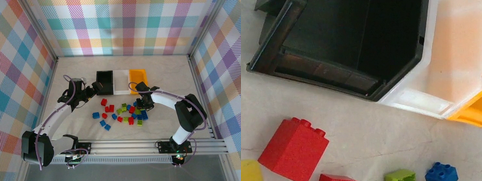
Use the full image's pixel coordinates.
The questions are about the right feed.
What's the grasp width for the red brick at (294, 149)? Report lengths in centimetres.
4.2 cm
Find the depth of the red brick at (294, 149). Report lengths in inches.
7.5 in
